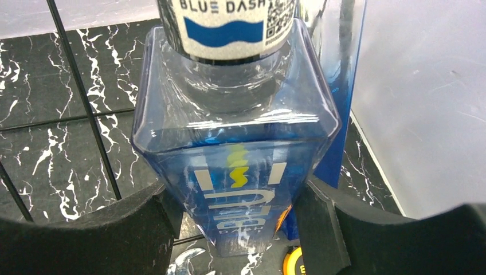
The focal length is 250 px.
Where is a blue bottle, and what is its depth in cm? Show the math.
Location: (236, 122)
Endpoints: (133, 128), (339, 128)
Apparent span = 339 - 133 = 206 px
True span ≈ 5.6 cm
Distance from the camera = focal length · true span / apparent span = 250 · 5.6 / 206 = 6.8 cm
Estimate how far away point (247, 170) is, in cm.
8.0
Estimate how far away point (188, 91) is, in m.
0.07
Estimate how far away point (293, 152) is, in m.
0.07
